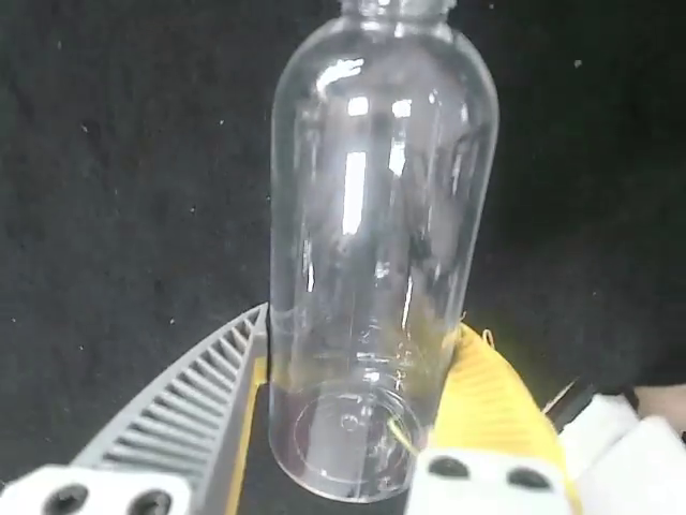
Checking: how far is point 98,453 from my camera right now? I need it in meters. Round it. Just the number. 0.08
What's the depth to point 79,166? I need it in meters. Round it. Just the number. 0.17
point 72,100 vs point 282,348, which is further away point 72,100
